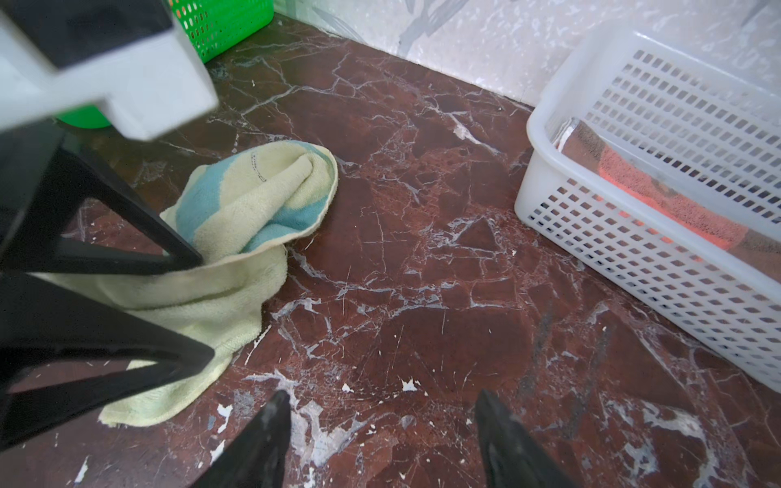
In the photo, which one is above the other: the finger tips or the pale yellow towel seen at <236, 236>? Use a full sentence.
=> In the photo, the pale yellow towel seen at <236, 236> is above the finger tips.
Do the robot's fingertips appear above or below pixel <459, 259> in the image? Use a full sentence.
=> The robot's fingertips appear below pixel <459, 259> in the image.
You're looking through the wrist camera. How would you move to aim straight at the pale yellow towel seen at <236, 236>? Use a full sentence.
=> To point right at the pale yellow towel seen at <236, 236>, I need to shift 10.1 cm left and 0.4 cm up.
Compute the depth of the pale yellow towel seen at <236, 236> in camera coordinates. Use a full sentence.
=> The camera's distance to the pale yellow towel seen at <236, 236> comes out to 19.8 cm.
